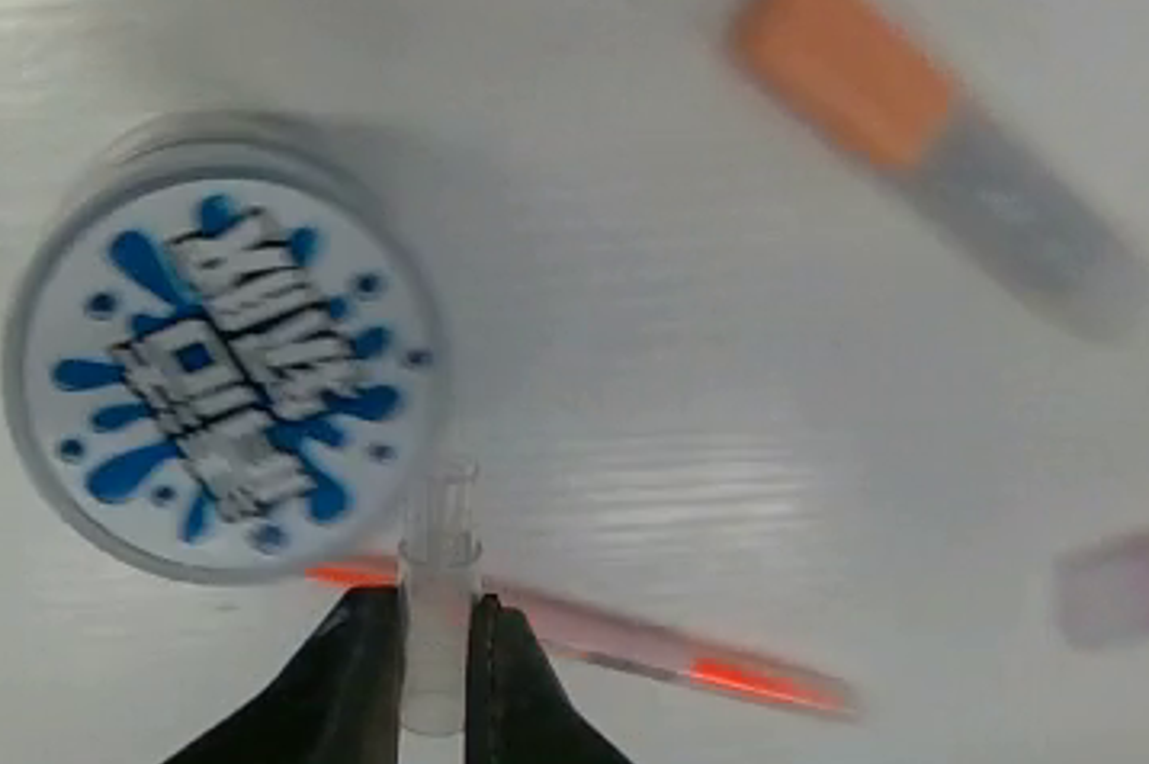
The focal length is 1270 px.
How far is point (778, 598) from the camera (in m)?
0.30
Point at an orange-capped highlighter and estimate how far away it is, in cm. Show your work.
Location: (839, 62)
Edges: (908, 199), (981, 114)
Size in pixels = sqrt((981 - 908)^2 + (199 - 114)^2) = 112 px
Real size: about 2.2 cm
Depth = focal length * real size / size in pixels = 1270 * 2.2 / 112 = 24.9 cm
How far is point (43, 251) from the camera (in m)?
0.17
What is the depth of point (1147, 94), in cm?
27.5
